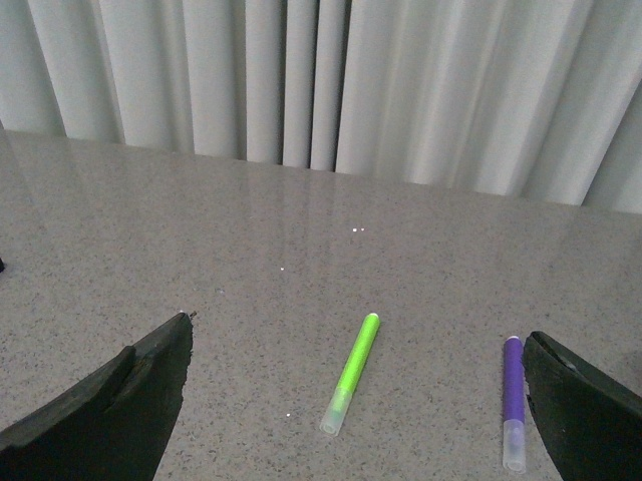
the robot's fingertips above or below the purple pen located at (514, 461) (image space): above
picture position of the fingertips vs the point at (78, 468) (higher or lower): higher
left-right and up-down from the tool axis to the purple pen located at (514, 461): right 13.3 cm, down 21.2 cm
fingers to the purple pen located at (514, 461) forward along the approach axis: 9.5 cm
